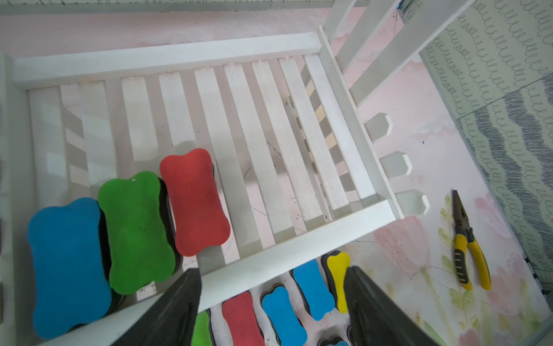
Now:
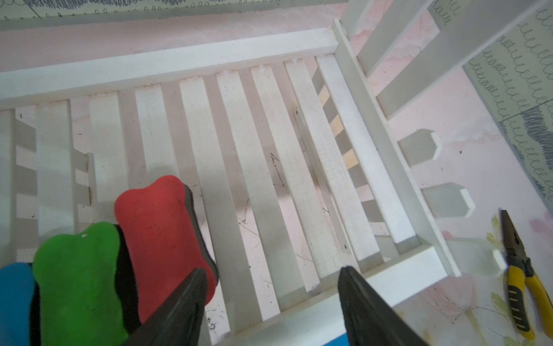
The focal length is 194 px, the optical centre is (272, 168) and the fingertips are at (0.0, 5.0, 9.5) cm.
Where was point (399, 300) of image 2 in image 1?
[359, 235]
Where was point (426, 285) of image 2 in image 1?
[380, 226]
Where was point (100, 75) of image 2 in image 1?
[132, 62]
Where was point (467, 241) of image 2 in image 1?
[407, 192]
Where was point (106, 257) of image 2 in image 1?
[151, 194]
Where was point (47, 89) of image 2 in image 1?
[91, 71]
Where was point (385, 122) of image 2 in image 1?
[356, 108]
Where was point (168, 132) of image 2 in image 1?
[187, 110]
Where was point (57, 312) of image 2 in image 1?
[119, 230]
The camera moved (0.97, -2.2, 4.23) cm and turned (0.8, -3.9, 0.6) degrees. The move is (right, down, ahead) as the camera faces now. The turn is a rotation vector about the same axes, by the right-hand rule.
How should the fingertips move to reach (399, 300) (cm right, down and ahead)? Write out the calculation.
In image 1: (359, 235)
Lens distortion: small
Without the rotation = (359, 235) rotated by (-0.8, 3.9, -0.6) degrees = (377, 239)
Disparity in y = 239 - 300 = -61 px
Pixels from centre = 239 - 168 = 71 px
Depth = (focal length * move down - pixels from centre * move ahead) / disparity = (194 * (-2.2) - 71 * 4.23) / (-61) = (-426.8 - 300.33) / (-61) = -727.13 / (-61) = 11.9 cm
Right of the camera ≈ 7.8 cm
Down from the camera ≈ 7.6 cm
From the fingertips = (right, down, depth) - fingertips = (7.8, 7.6, 11.9) - (0.0, 5.0, 9.5) = (7.8, 2.6, 2.4) cm
Between the fingers? no
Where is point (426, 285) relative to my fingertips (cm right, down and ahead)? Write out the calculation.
In image 1: (380, 226)
Lens distortion: small
Without the rotation = (380, 226) rotated by (-0.8, 3.9, -0.6) degrees = (399, 230)
Disparity in y = 230 - 285 = -55 px
Pixels from centre = 230 - 168 = 62 px
Depth = (focal length * move down - pixels from centre * move ahead) / disparity = (194 * (-2.2) - 62 * 4.23) / (-55) = (-426.8 - 262.26) / (-55) = -689.06 / (-55) = 12.5 cm
Right of the camera ≈ 9.9 cm
Down from the camera ≈ 7.0 cm
From the fingertips = (right, down, depth) - fingertips = (9.9, 7.0, 12.5) - (0.0, 5.0, 9.5) = (9.9, 2.0, 3.0) cm
Between the fingers? no
